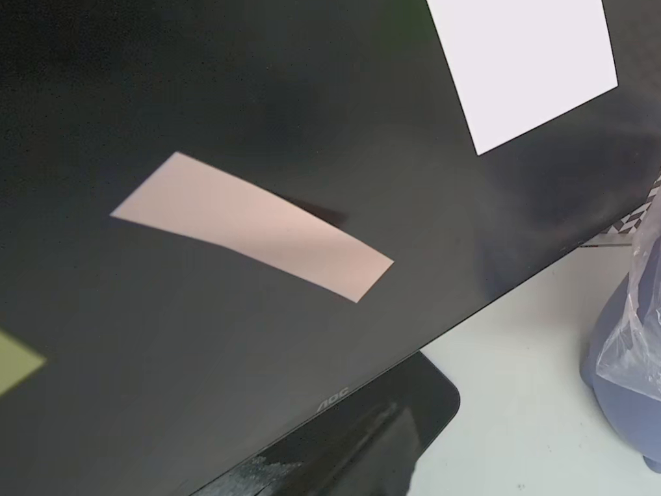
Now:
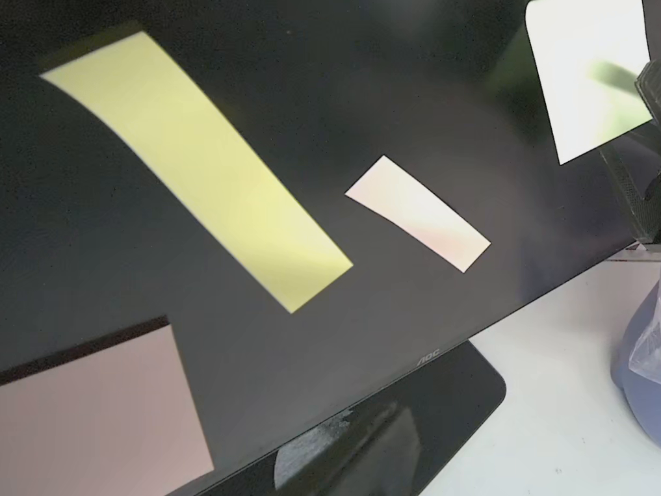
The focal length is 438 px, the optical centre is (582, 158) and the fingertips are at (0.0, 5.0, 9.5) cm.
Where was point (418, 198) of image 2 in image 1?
[254, 205]
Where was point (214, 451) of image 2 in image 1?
out of view
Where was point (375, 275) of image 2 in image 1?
[206, 321]
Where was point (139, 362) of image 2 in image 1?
out of view
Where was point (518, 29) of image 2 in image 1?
out of view
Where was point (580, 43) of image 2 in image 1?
out of view
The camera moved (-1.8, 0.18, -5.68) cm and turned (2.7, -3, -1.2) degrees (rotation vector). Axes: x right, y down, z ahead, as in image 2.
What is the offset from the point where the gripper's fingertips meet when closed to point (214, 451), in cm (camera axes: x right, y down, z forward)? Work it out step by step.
Same point in image 1: out of view, so can't triangulate
Estimated depth ~ 18.6 cm
Right of the camera ~ -15.8 cm
Down from the camera ~ 11.7 cm
Offset = (right, down, depth) - fingertips = (-15.8, 11.7, 18.6) - (0.0, 5.0, 9.5) = (-15.8, 6.7, 9.1) cm
Would the fingertips close on that exact spot? no
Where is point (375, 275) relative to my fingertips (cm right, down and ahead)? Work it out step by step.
Same point in image 1: (206, 321)
Lens distortion: small
Corrected for the turn = (206, 321) rotated by (-2.7, 3, 1.2) degrees = (235, 330)
Parallax in x = 235 - 375 = -140 px
Pixels from centre = 235 - 582 = -347 px
Depth = (focal length * move right - pixels from centre * move ahead) / parallax = (438 * (-1.8) - (-347) * (-5.68)) / (-140) = (-788.4 - 1970.96) / (-140) = -2759.36 / (-140) = 19.7 cm
Right of the camera ~ -9.4 cm
Down from the camera ~ 5.0 cm
Offset = (right, down, depth) - fingertips = (-9.4, 5.0, 19.7) - (0.0, 5.0, 9.5) = (-9.4, 0.0, 10.2) cm
Would the fingertips close on that exact spot? no
